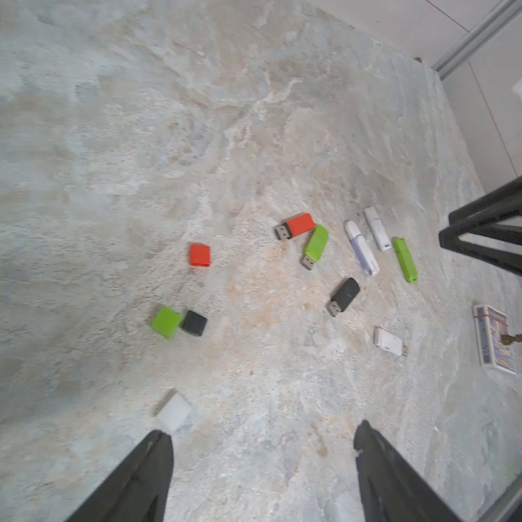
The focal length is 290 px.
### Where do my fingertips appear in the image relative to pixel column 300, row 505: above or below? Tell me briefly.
In the image, the fingertips are above pixel column 300, row 505.

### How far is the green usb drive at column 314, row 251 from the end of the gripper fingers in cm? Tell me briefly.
My estimate: 23.0 centimeters.

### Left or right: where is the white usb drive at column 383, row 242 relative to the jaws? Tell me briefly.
Right, as far as I can tell.

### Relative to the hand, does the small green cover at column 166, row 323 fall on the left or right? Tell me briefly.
Should be left.

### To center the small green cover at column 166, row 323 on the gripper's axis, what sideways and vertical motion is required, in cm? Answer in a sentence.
You'd move 7.2 centimeters to the left and 3.7 centimeters down.

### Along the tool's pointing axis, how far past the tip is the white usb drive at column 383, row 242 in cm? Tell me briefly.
About 28.7 centimeters, forward only.

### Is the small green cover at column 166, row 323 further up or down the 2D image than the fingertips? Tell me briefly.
The small green cover at column 166, row 323 is further up in the 2D image.

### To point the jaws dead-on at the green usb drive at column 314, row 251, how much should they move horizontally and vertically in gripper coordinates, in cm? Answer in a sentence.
The in-plane displacement from the gripper axis to the green usb drive at column 314, row 251 amounts to 5.0 centimeters to the right and 3.2 centimeters down.

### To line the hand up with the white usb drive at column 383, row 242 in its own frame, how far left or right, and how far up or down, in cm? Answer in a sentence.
To line the gripper up with the white usb drive at column 383, row 242 in its own frame, it should move 15.0 centimeters to the right and 4.7 centimeters down.

